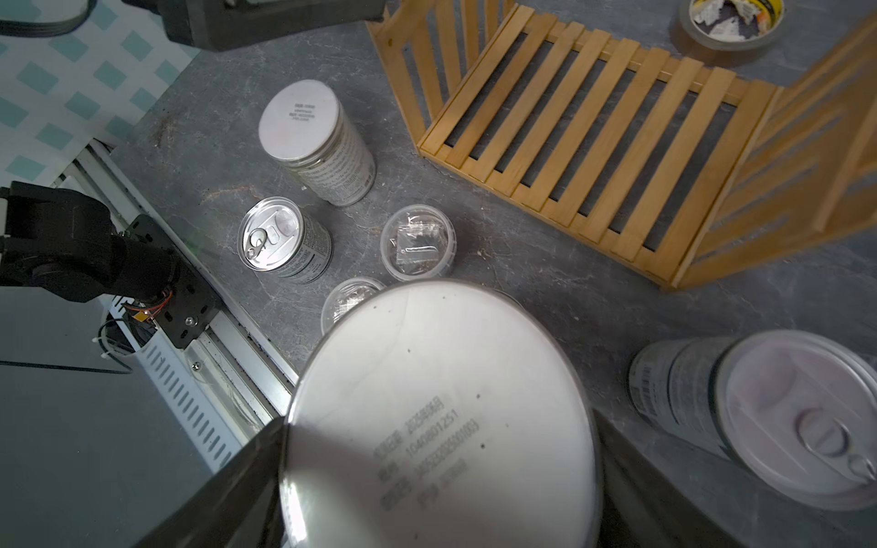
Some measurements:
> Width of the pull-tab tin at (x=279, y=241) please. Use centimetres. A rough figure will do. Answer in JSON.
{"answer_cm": 7}
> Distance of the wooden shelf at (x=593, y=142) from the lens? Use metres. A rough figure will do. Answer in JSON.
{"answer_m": 0.33}
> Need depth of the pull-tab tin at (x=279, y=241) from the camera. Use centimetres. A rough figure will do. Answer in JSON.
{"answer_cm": 31}
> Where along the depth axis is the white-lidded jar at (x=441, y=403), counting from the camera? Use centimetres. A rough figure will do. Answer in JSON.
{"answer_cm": 9}
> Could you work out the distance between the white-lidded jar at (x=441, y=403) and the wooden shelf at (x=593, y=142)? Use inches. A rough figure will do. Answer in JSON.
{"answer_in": 13}
